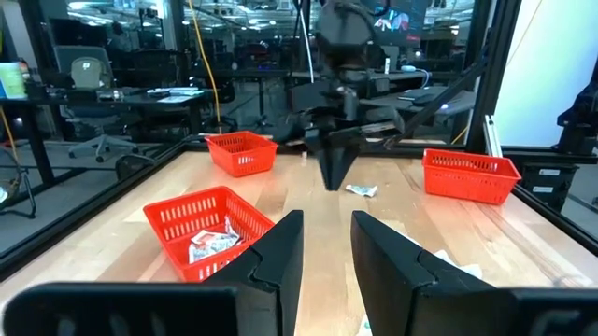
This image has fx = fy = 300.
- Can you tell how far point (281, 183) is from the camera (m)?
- 0.60 m.
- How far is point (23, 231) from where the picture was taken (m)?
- 1.86 m.
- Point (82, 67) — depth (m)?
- 2.86 m.
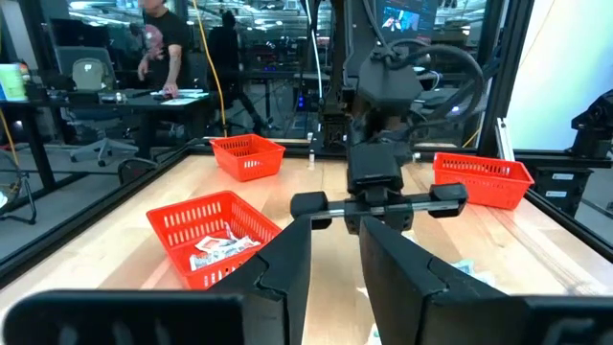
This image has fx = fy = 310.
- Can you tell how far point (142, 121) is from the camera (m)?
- 2.09 m.
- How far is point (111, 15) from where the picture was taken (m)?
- 3.41 m.
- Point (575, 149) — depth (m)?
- 0.74 m.
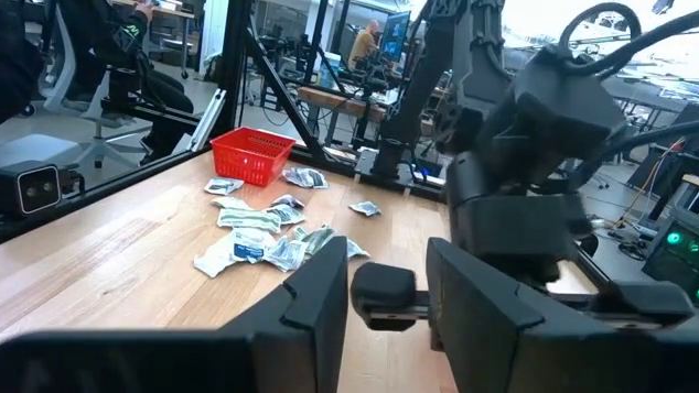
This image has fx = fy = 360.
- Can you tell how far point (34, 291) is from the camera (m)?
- 0.27 m.
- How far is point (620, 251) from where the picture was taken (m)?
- 2.76 m.
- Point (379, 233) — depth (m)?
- 0.52 m.
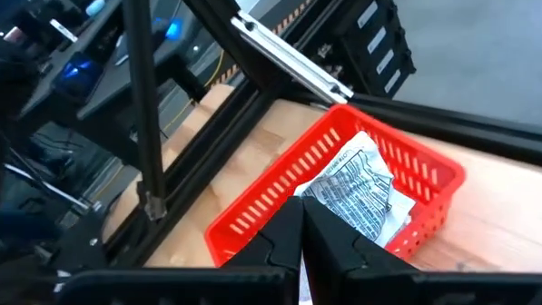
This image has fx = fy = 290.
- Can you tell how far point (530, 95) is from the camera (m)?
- 0.95 m.
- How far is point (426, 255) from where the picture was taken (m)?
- 0.19 m.
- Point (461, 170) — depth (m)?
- 0.15 m.
